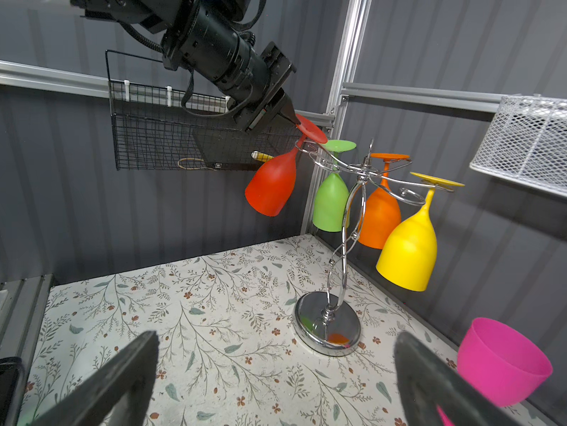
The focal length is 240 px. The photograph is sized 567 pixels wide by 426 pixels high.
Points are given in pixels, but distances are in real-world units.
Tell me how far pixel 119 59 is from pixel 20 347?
1.599 ft

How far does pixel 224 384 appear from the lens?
1.259 ft

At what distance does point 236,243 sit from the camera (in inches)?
30.10

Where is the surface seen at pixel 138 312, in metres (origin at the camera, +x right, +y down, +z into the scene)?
(-0.287, 0.183, 0.466)

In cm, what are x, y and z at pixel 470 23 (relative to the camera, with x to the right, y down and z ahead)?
(37.5, -35.6, 48.3)

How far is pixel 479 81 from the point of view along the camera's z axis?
18.85 inches

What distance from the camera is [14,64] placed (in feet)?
1.167

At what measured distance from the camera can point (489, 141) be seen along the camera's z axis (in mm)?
380

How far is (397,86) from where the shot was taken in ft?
1.909

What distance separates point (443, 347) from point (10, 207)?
0.900m

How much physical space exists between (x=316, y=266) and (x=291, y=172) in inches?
14.04

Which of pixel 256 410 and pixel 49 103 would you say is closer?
pixel 256 410

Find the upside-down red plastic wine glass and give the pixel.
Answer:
(273, 185)

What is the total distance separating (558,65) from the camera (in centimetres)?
39.6

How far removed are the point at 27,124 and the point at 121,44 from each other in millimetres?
209

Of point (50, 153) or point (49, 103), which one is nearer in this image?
point (49, 103)

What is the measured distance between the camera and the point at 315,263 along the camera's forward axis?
716 mm

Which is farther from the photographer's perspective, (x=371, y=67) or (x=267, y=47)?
(x=371, y=67)

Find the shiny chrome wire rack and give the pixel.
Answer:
(329, 328)
